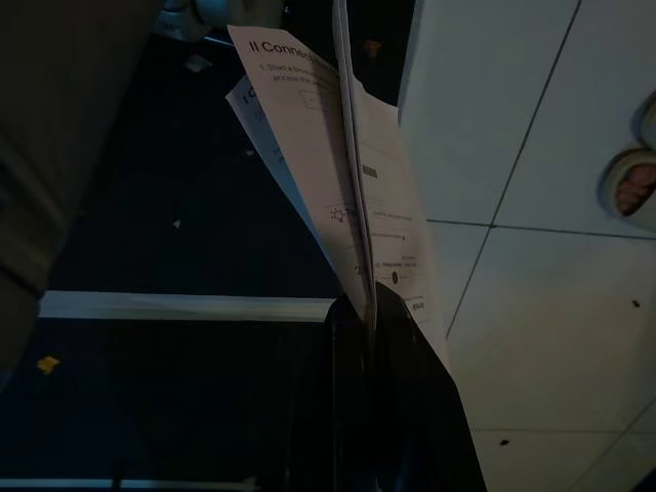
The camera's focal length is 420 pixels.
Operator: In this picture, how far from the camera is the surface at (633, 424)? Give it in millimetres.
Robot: 864 millimetres.
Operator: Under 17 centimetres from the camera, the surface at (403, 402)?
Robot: Yep.
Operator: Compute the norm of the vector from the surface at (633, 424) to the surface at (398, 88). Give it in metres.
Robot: 0.866 metres.
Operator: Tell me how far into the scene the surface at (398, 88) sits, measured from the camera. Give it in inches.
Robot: 20.5 inches.
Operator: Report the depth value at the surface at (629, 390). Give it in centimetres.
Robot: 83.3 centimetres.
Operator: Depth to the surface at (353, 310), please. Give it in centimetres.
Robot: 8.7 centimetres.
